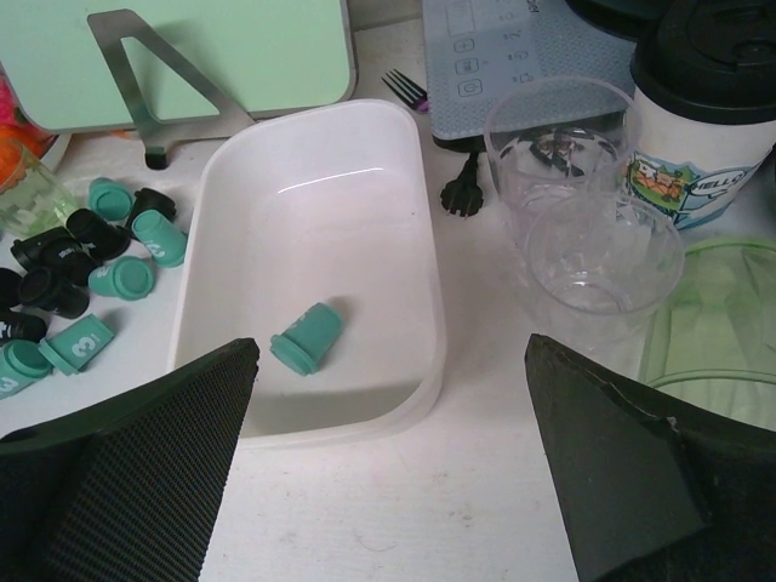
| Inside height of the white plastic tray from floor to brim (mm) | 62 |
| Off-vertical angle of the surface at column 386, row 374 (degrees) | 89 |
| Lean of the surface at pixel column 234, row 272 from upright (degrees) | 6 |
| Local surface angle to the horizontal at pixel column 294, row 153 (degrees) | 82 |
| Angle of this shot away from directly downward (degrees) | 32 |
